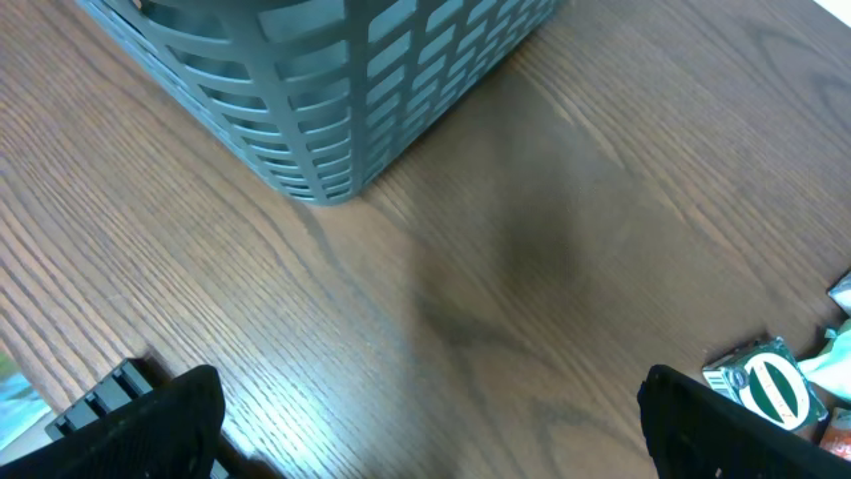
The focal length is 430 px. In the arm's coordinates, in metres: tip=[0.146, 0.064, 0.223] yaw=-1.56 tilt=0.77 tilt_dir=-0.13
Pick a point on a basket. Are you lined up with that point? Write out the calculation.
Basket: pixel (314, 80)
Where the gripper would land if it went straight down: (383, 381)
Offset right in the image ~ -0.039 m
Offset up in the image ~ 0.113 m
Image right, in the arm's axes = (cos(yaw), sin(yaw)) = (cos(-1.56), sin(-1.56)) = (0.011, -1.000)
Image up, in the arm's axes = (-sin(yaw), cos(yaw)) = (1.000, 0.011)
Move = offset right * image right + offset up * image up = -0.039 * (0.011, -1.000) + 0.113 * (1.000, 0.011) = (0.113, 0.040) m
Target = tip + move = (0.146, 0.064) + (0.113, 0.040) = (0.259, 0.104) m
Distance to move = sqrt(0.113**2 + 0.040**2) = 0.120 m
Lined up (within 0.02 m)? 0.120 >= 0.02, so no
